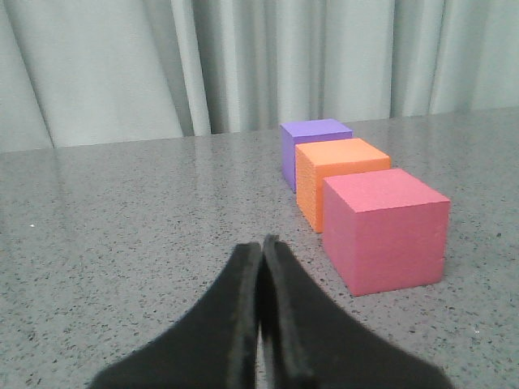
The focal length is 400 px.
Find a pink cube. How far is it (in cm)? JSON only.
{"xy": [386, 220], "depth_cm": 23.4}
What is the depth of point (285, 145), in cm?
42.6
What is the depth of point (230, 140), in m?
0.608
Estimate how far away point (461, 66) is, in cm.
68.6
